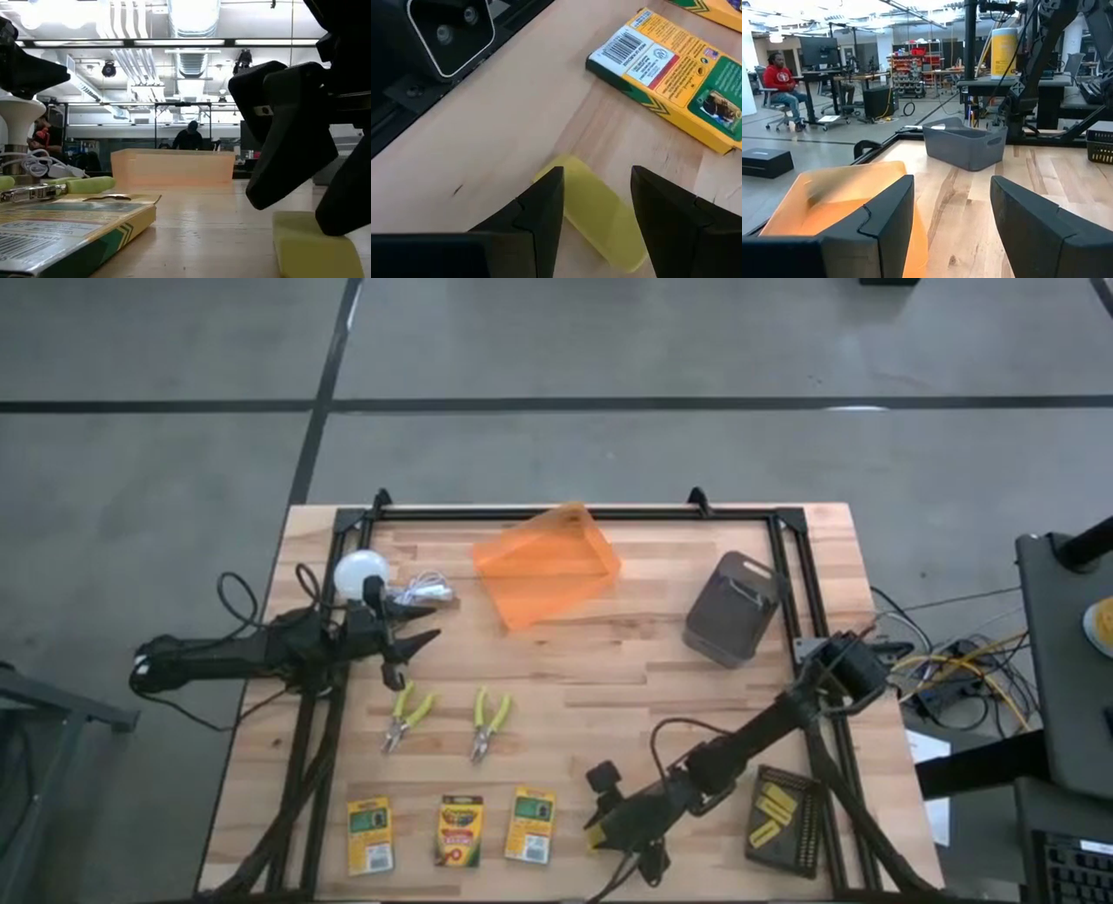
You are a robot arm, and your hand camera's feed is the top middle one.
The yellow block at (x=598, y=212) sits 11 centimetres from the camera.
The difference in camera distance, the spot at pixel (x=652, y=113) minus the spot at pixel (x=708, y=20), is -5 centimetres.
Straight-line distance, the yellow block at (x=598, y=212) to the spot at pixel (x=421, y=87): 11 centimetres.
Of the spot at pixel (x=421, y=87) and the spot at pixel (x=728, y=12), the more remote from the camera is the spot at pixel (x=728, y=12).
